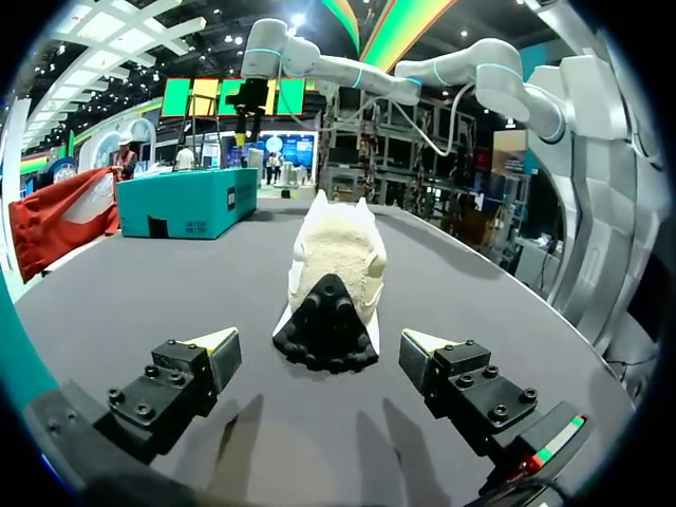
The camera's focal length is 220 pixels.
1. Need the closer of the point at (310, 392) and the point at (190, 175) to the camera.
Looks like the point at (310, 392).
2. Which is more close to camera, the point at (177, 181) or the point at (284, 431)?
The closer one is the point at (284, 431).
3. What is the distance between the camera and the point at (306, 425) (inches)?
Approximately 4.4 in.
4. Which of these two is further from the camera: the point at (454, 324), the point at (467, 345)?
The point at (454, 324) is the farther one.
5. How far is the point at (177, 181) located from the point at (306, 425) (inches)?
That's roughly 18.1 in.
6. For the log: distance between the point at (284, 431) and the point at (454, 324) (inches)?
~8.2 in
